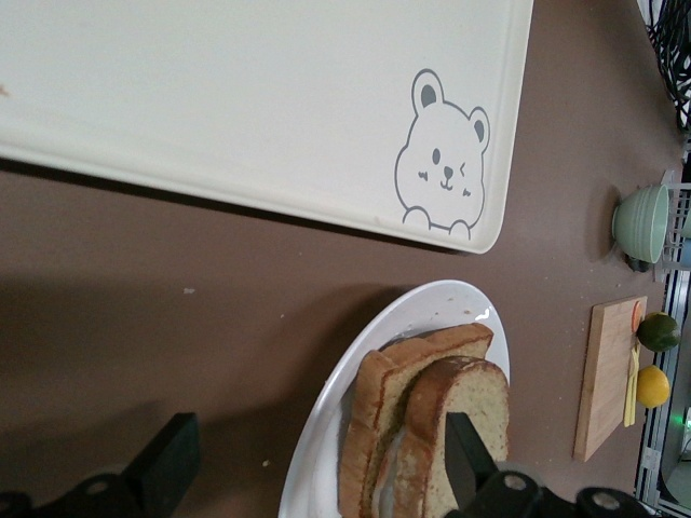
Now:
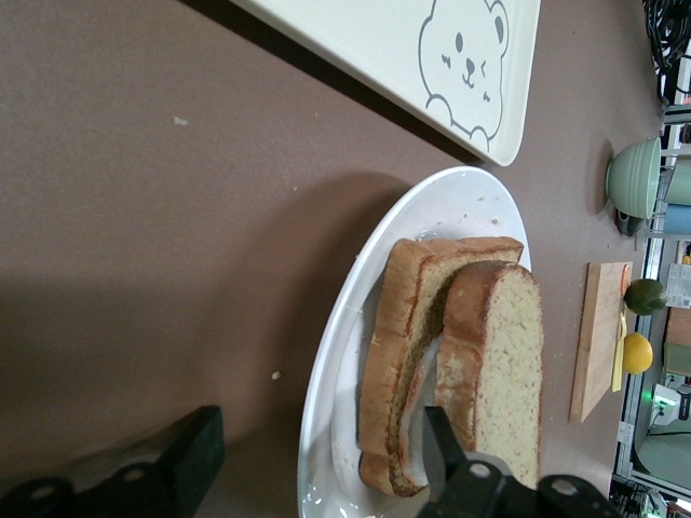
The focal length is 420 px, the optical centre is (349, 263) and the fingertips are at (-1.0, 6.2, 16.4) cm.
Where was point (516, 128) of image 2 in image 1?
[497, 214]
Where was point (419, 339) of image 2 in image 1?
[388, 429]
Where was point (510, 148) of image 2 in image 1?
[491, 232]
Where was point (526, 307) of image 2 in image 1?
[487, 396]
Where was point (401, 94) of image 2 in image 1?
[375, 224]
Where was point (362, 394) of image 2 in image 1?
[341, 471]
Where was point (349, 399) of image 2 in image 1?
[330, 475]
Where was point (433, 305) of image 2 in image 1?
[399, 402]
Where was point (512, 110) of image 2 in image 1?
[494, 198]
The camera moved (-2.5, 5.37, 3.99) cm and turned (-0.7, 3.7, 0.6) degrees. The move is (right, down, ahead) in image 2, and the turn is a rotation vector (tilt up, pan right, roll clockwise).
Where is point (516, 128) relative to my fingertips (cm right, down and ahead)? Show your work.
Same point in image 1: (497, 214)
Lens distortion: small
Without the rotation = (497, 214) rotated by (0.7, -3.7, -0.6) degrees = (467, 208)
Parallax in y = 208 - 128 = 80 px
Pixels from centre = 208 - 263 = -55 px
Depth = (focal length * move down - pixels from centre * move ahead) / parallax = (420 * 5.37 - (-55) * 3.99) / 80 = (2255.4 - (-219.45)) / 80 = 2474.85 / 80 = 30.9 cm
Right of the camera ~ 12.5 cm
Down from the camera ~ -10.1 cm
From the fingertips = (right, down, depth) - fingertips = (12.5, -10.1, 30.9) - (-1.0, 6.2, 16.4) = (13.5, -16.3, 14.5) cm
Between the fingers? no
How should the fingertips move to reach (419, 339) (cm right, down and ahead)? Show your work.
Same point in image 1: (388, 429)
Lens distortion: small
Without the rotation = (388, 429) rotated by (0.7, -3.7, -0.6) degrees = (362, 422)
Parallax in y = 422 - 339 = 83 px
Pixels from centre = 422 - 263 = 159 px
Depth = (focal length * move down - pixels from centre * move ahead) / parallax = (420 * 5.37 - 159 * 3.99) / 83 = (2255.4 - 634.41) / 83 = 1620.99 / 83 = 19.5 cm
Right of the camera = (x - centre x) * depth / focal length = (419 - 349) * 19.5 / 420 = 3.2 cm
Down from the camera = (y - centre y) * depth / focal length = (339 - 263) * 19.5 / 420 = 3.5 cm
From the fingertips = (right, down, depth) - fingertips = (3.2, 3.5, 19.5) - (-1.0, 6.2, 16.4) = (4.2, -2.7, 3.1) cm
Between the fingers? no
